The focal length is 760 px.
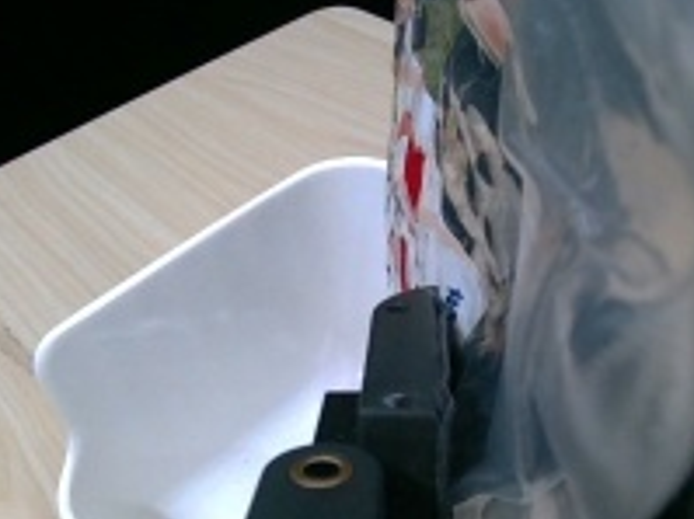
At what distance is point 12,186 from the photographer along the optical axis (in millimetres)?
439

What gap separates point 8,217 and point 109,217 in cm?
5.7

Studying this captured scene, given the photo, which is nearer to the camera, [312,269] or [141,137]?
[312,269]

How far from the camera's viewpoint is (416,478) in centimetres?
7.6

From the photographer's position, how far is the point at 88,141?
462mm

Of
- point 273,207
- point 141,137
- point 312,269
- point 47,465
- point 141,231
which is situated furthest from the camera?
point 141,137

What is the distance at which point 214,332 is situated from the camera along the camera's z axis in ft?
0.82

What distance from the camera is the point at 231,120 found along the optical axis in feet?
1.50

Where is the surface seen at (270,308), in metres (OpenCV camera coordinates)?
(-0.026, 0.017, 0.264)

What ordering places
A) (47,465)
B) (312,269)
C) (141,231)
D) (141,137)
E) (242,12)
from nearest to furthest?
(312,269), (47,465), (141,231), (141,137), (242,12)

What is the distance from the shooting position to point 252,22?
0.79m

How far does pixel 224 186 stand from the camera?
40.9 centimetres

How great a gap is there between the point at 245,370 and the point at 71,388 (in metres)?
0.06

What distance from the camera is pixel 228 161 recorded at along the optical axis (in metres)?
0.42

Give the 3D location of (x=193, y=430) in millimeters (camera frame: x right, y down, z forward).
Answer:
(-51, 58, 259)

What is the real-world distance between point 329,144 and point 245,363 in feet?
0.61

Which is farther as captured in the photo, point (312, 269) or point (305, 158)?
point (305, 158)

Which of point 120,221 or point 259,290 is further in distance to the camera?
point 120,221

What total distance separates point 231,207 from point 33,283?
10.0 cm

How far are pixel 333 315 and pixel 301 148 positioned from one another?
6.32 inches

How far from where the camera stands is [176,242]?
15.03 inches

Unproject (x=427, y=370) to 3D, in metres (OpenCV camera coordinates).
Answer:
(0.009, 0.012, 0.083)

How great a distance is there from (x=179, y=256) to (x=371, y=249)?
7.1 cm
